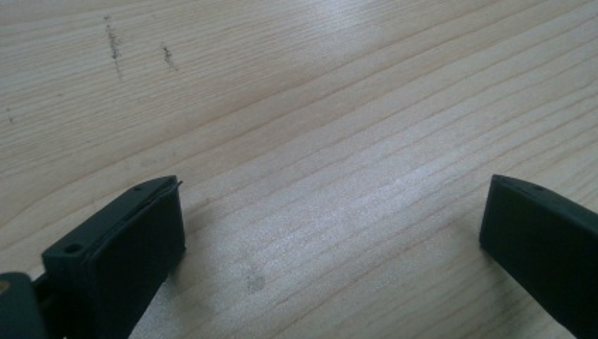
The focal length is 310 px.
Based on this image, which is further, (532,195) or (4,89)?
(4,89)

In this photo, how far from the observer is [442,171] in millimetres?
107

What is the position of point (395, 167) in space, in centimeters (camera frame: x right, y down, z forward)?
(3.4, -0.1, 10.8)

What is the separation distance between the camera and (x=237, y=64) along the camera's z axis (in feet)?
0.426

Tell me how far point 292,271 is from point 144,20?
0.133 meters

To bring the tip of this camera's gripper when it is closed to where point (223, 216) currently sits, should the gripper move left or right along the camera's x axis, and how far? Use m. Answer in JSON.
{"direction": "left", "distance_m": 0.034}

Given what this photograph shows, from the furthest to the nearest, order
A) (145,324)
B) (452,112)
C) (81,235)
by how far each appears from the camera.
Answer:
(452,112) → (145,324) → (81,235)

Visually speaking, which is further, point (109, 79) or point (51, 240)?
point (109, 79)

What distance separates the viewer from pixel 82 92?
0.405ft

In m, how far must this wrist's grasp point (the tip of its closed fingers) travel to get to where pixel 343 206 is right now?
0.014

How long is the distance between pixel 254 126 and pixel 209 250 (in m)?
0.048

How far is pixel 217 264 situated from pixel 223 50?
0.298ft

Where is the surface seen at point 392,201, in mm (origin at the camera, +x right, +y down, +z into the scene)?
(31, 11, 102)

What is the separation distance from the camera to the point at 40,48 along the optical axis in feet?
0.441

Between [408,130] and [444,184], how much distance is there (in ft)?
0.078

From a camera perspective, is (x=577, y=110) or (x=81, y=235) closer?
(x=81, y=235)

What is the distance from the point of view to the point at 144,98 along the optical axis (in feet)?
0.400

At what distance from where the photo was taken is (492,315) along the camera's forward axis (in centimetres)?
8.7

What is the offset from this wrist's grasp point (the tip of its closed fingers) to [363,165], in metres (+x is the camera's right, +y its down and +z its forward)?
(0.013, -0.009, -0.005)

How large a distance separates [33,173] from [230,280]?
8.2 cm

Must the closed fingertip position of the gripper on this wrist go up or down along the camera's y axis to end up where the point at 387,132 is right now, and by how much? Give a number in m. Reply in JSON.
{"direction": "up", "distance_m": 0.021}

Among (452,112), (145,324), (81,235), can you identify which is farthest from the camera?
(452,112)

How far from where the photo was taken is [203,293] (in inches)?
3.54

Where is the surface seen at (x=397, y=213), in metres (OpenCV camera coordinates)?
(0.032, 0.015, 0.100)

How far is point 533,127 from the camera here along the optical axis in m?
0.115

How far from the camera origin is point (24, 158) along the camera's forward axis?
0.110m

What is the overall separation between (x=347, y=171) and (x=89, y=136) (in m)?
0.097
